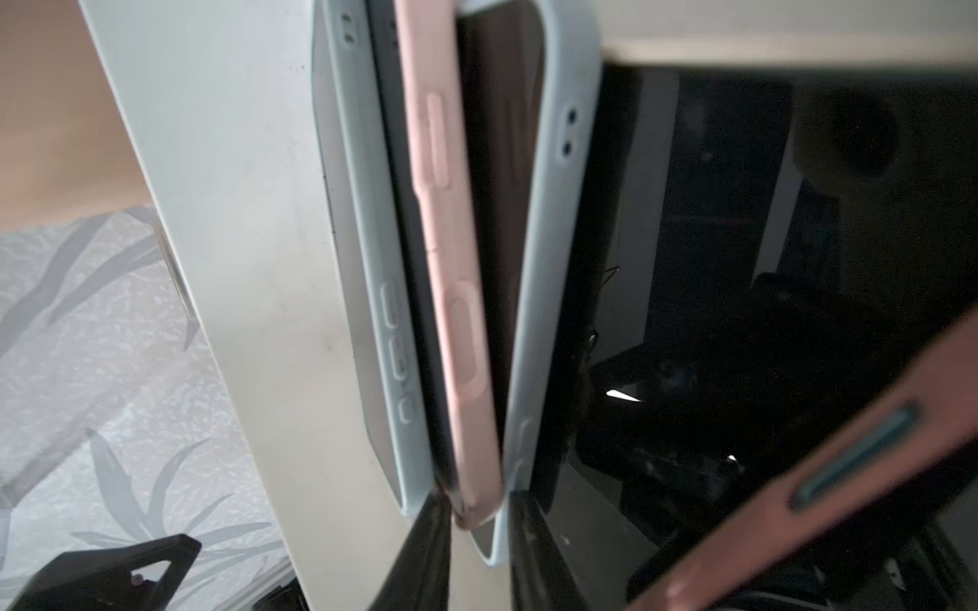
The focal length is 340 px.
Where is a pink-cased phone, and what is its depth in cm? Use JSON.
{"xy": [419, 30], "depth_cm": 6.6}
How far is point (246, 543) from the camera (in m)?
0.69
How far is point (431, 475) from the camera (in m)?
0.10
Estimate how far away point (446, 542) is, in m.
0.08
